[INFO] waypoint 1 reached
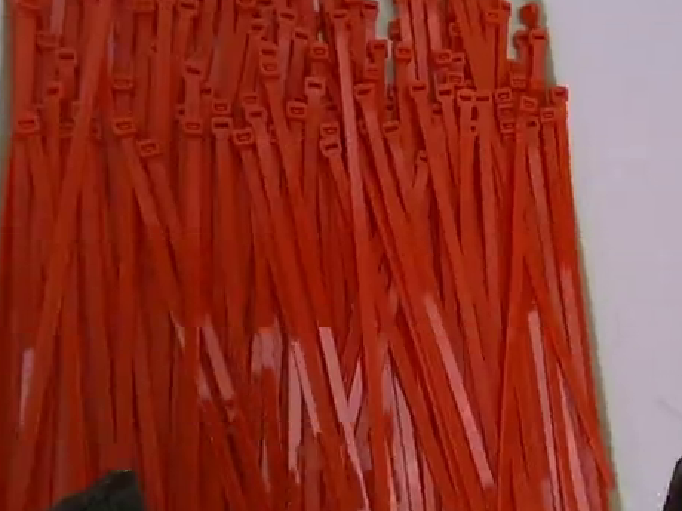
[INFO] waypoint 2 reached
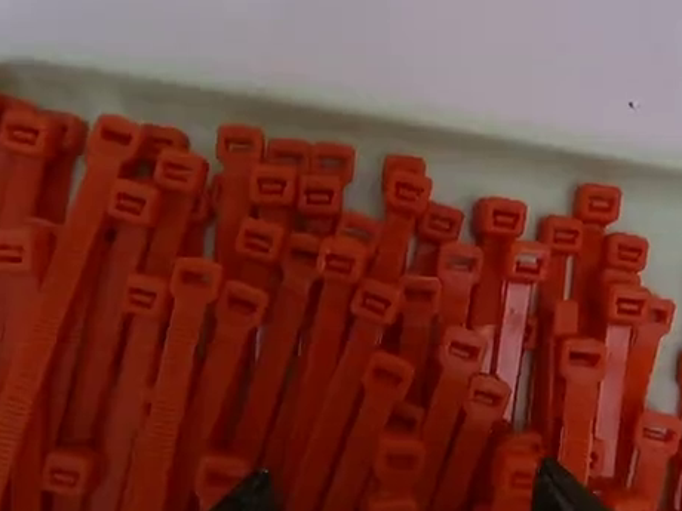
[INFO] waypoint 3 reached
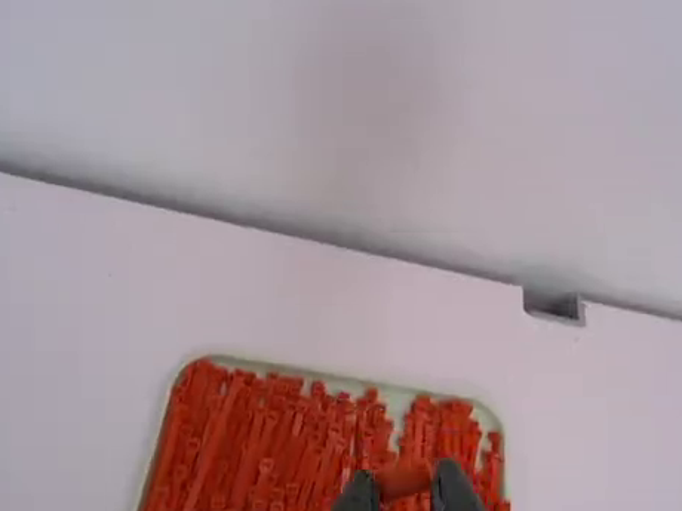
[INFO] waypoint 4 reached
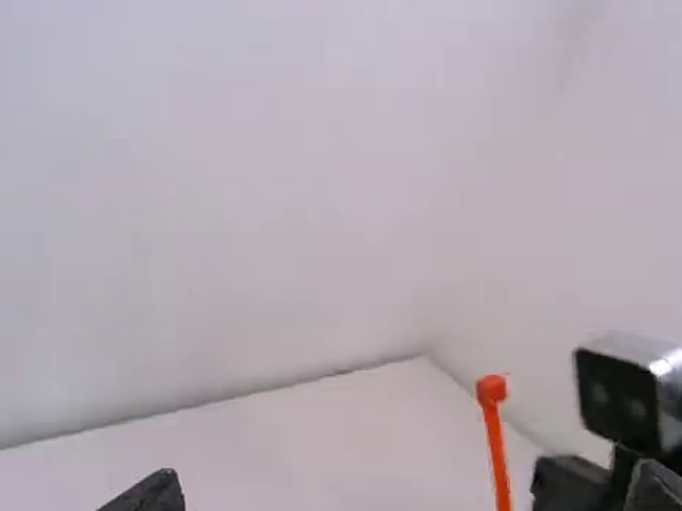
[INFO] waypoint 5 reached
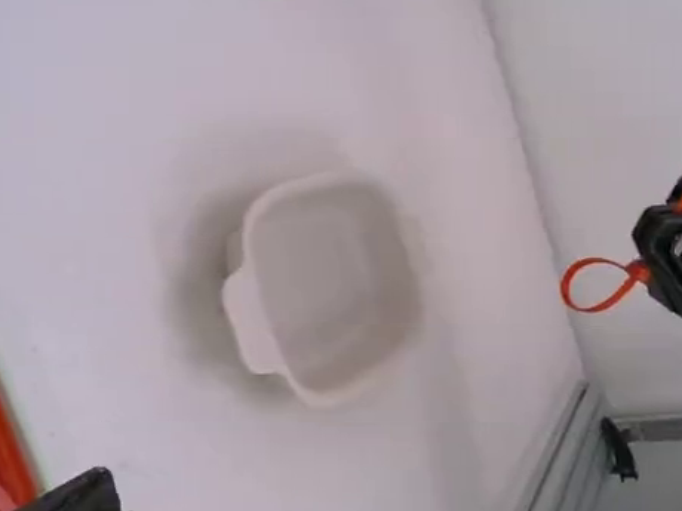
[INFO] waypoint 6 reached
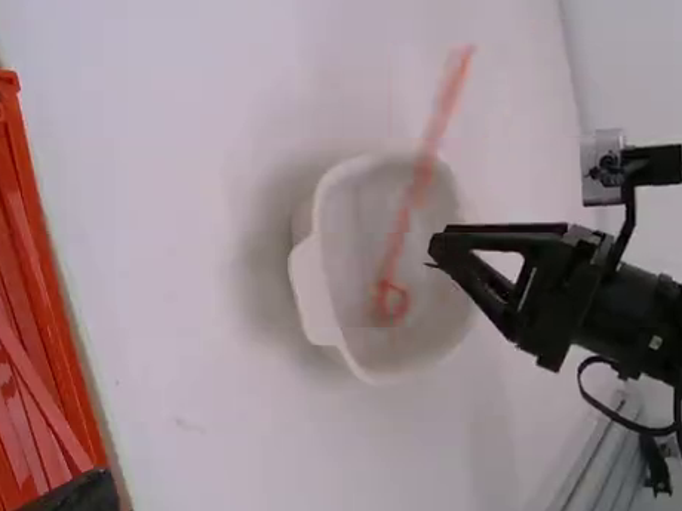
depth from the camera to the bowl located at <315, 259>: 12.8 inches
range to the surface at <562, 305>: 11.8 inches
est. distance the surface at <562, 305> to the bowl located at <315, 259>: 5.4 inches
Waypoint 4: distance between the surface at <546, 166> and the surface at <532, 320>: 10.5 inches
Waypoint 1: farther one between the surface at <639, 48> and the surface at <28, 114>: the surface at <639, 48>
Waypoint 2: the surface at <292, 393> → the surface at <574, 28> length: 4.3 inches
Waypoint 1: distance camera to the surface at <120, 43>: 10.9 inches
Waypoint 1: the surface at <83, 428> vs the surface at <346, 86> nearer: the surface at <83, 428>
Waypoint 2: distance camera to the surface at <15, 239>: 4.5 inches
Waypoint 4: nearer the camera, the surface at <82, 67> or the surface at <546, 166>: the surface at <82, 67>
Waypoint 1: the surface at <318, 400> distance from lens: 9.7 inches
